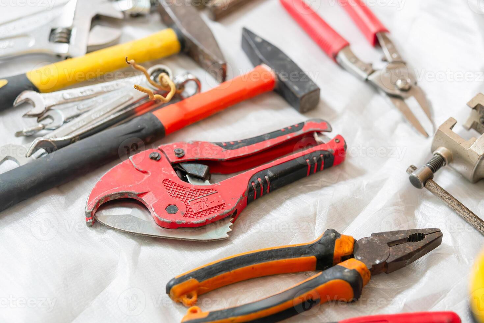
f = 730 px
How long does the orange hammer grip located at (217, 99) measure from end to end?
Answer: approx. 10.1 centimetres
Between the yellow tool handle located at (104, 61) and the black rubber grip located at (266, 256), which is nearer the lens?
Answer: the black rubber grip
